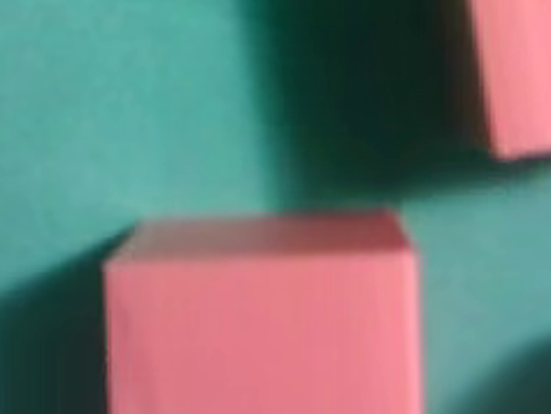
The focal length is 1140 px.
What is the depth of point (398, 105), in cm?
13.8
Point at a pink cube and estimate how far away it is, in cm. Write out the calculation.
Location: (266, 363)
Edge pixels: (109, 401), (418, 389)
Size in the image = √((418 - 109)² + (401 - 389)²) = 309 px
Actual size ≈ 2.9 cm
Distance = focal length × actual size / size in the image = 1140 × 2.9 / 309 = 10.7 cm
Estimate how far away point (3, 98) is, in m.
0.140
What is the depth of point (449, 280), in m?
0.139
